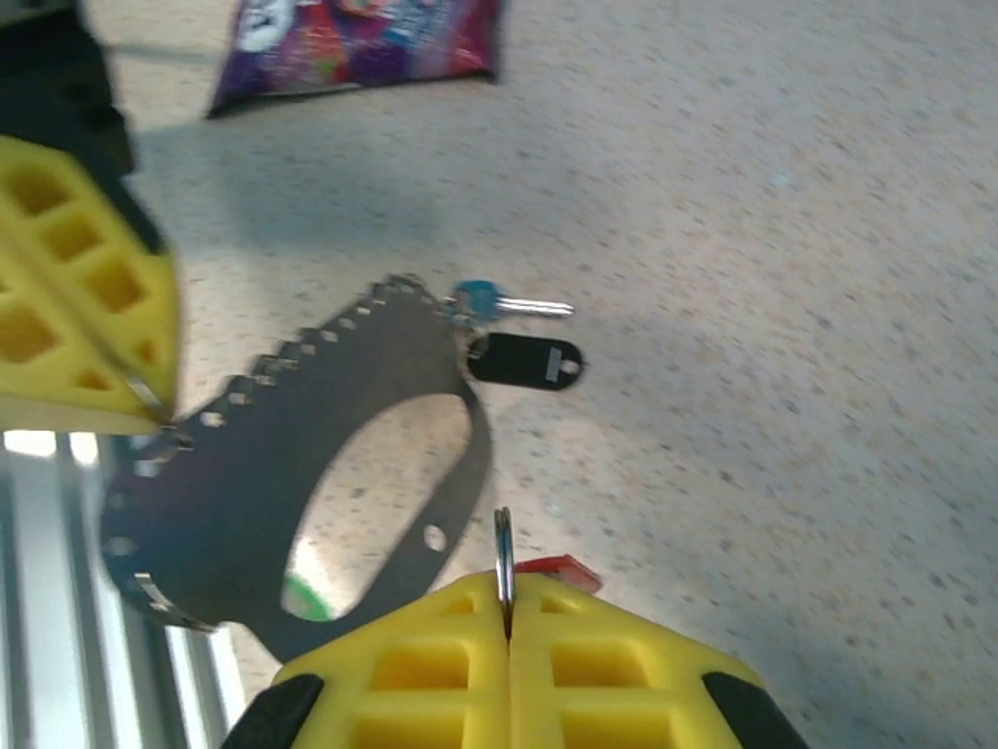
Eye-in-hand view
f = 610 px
If an outpainting tool extended the scene outward past the purple snack packet at (x=292, y=46), away from the black tag at (x=515, y=359), which border would grow, right or left?
Answer:
left
Which direction, right or left in the image, do you nudge the purple snack packet at (x=292, y=46) to move it nearer the black tag at (x=515, y=359)?
Answer:
right
If a scanner read this picture from top to bottom, which of the purple snack packet at (x=292, y=46) or the black tag at (x=515, y=359) would get scanned first?
Answer:
the purple snack packet
